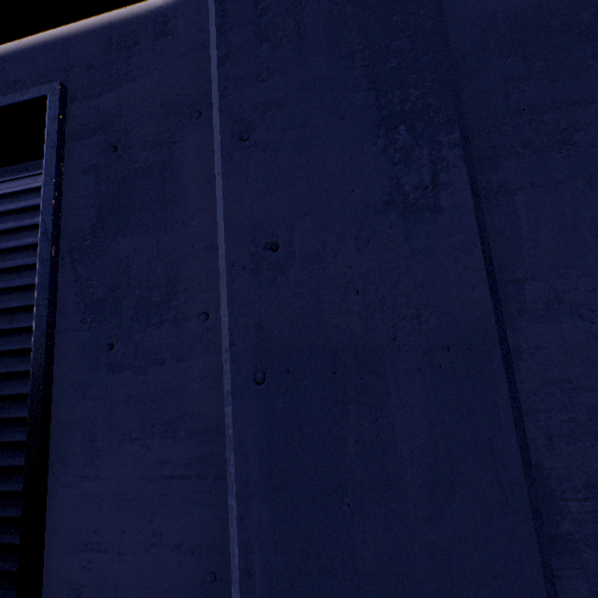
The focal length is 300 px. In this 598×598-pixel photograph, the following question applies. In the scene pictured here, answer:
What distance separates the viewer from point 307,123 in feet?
3.86

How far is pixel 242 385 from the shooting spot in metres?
1.07

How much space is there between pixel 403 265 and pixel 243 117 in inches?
35.1

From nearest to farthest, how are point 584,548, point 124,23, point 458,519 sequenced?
point 458,519 → point 584,548 → point 124,23

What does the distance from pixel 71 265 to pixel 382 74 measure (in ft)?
5.55

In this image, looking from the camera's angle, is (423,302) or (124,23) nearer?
(423,302)

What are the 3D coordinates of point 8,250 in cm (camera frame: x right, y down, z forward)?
(-194, -32, 200)

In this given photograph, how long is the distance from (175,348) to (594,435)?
64.8 inches

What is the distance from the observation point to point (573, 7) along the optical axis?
1.27m

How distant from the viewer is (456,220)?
1.02 meters

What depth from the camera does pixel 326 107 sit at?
1.17 metres

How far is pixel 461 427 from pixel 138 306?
4.64 ft

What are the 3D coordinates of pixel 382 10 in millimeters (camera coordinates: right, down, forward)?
(333, -1148, 1190)

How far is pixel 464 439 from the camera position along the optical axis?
92 centimetres

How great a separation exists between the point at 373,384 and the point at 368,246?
18.8 inches

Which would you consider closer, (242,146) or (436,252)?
(436,252)

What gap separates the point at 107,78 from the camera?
1683 mm

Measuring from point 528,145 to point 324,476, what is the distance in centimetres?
150

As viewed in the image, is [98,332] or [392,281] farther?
[98,332]

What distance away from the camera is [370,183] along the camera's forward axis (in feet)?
3.59

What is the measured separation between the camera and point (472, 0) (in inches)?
53.3

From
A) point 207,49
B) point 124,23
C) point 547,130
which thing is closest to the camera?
point 547,130

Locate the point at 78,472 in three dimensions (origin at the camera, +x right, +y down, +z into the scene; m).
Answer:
(-1.01, 0.79, 1.37)
